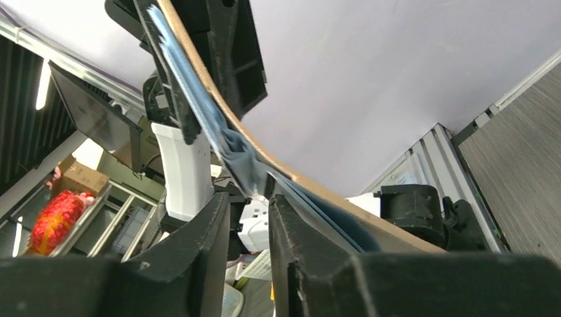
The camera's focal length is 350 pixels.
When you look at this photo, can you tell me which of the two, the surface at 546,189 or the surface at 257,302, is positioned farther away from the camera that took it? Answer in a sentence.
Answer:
The farther one is the surface at 257,302.
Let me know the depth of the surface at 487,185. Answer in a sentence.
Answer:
The surface at 487,185 sits about 520 millimeters away.
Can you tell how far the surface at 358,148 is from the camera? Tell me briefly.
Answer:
Somewhere near 769 millimeters.
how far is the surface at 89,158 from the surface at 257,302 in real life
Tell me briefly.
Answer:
Looks like 2556 millimeters.
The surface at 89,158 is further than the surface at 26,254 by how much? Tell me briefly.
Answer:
By about 774 millimeters.
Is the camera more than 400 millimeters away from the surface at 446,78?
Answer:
yes
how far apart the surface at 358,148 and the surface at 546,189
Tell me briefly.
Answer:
roughly 367 millimeters
